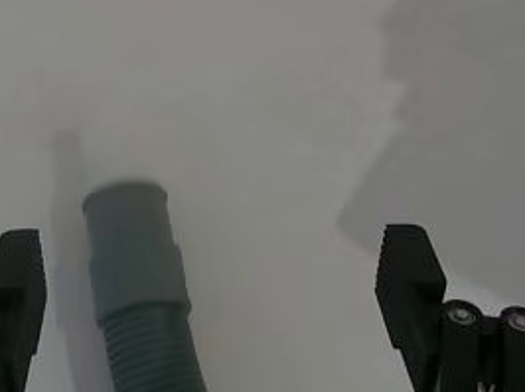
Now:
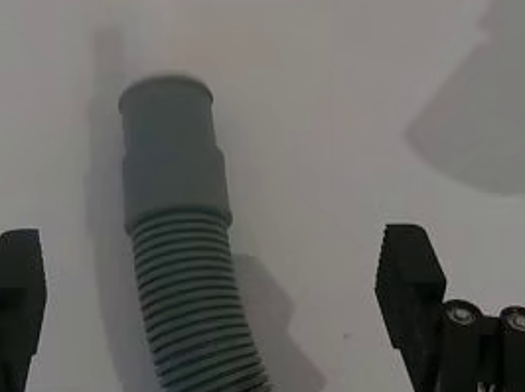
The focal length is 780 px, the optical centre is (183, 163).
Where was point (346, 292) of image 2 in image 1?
[295, 368]
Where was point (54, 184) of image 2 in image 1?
hidden
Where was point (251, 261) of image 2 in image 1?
[210, 345]
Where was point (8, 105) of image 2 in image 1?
out of view
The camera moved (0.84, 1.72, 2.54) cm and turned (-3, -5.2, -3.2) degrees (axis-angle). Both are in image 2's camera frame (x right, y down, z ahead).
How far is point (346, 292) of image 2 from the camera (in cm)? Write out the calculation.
Match in image 1: (295, 368)
Lens distortion: small
Without the rotation = (295, 368) rotated by (3, 5.2, 3.2) degrees = (356, 336)
Disparity in y = 336 - 292 = 44 px
Pixels from centre = 336 - 163 = 173 px
Depth = (focal length · move down - pixels from centre · move ahead) / disparity = (780 · 1.72 - 173 · 2.54) / 44 = (1341.6 - 439.42) / 44 = 902.18 / 44 = 20.5 cm
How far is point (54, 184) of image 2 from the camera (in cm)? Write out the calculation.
Match in image 1: hidden, so can't triangulate
Depth by eye ≈ 22.8 cm
